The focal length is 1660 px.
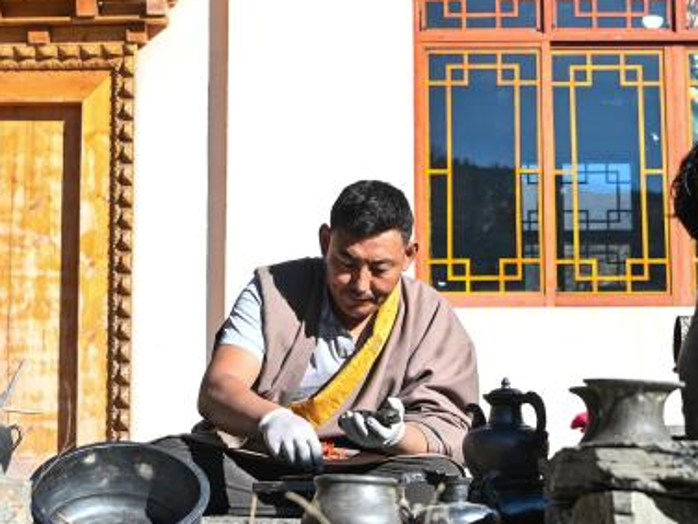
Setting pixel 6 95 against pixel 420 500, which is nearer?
pixel 420 500

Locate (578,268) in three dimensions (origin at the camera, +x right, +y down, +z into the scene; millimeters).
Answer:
(1015, 28, 7332)

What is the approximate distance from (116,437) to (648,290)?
241cm

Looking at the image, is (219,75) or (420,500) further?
(219,75)

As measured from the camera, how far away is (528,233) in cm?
735

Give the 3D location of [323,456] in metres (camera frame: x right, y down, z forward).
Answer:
(-0.07, 0.58, 5.07)

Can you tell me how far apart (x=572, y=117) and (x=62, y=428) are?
2631mm

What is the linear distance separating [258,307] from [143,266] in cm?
186

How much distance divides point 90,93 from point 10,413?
1.45 m

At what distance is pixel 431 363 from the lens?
17.8 ft

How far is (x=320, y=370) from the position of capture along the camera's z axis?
5.51 m

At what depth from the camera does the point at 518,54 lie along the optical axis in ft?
24.2

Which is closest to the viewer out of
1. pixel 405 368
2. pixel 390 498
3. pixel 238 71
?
pixel 390 498

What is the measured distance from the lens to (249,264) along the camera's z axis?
7233 millimetres

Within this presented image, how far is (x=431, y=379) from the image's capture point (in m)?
5.42

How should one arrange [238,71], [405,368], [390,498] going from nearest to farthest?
[390,498] → [405,368] → [238,71]

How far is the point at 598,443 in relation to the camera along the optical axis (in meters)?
3.18

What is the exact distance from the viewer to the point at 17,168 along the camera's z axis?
7506mm

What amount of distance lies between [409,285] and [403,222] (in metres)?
0.28

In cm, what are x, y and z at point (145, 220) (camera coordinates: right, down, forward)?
(-89, -19, 735)

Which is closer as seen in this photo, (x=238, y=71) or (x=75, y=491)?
(x=75, y=491)

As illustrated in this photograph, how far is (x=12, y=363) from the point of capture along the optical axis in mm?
7354

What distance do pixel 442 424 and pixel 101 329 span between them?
245cm
